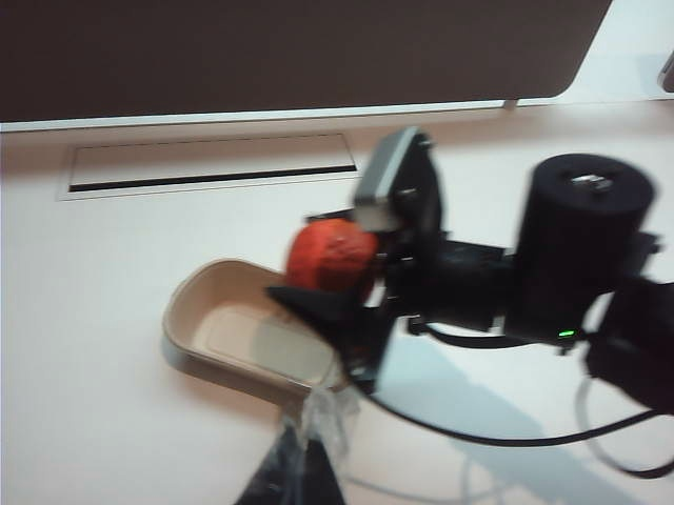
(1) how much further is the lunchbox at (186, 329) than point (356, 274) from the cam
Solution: about 14.5 cm
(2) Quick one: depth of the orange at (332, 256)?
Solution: about 32.3 cm
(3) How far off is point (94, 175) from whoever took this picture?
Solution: about 63.2 cm
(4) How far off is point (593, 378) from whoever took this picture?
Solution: about 28.0 cm
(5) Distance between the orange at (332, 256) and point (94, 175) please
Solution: about 45.8 cm
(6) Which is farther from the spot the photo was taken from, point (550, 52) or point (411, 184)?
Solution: point (550, 52)
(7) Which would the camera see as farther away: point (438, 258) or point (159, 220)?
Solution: point (159, 220)
